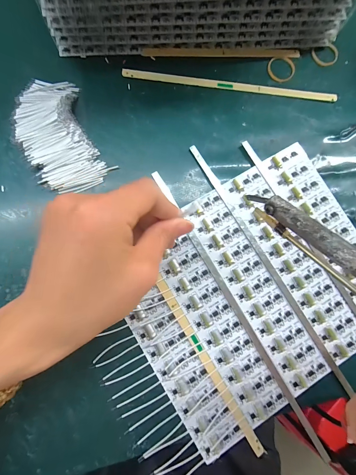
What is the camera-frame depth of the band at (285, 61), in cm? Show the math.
Opposite edges: (266, 70), (295, 70)
Actual size parallel to the image plane ≈ 3.1 cm
Size in the image = 295 − 266 = 29 px
Focal length ≈ 240 px
Distance from the camera = focal length × actual size ÷ size in the image = 240 × 3.1 ÷ 29 = 25.7 cm
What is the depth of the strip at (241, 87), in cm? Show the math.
Opposite edges: (121, 73), (337, 99)
Actual size parallel to the image plane ≈ 22.9 cm
Size in the image = √((337 − 121)² + (99 − 73)²) = 218 px
Distance from the camera = focal length × actual size ÷ size in the image = 240 × 22.9 ÷ 218 = 25.2 cm
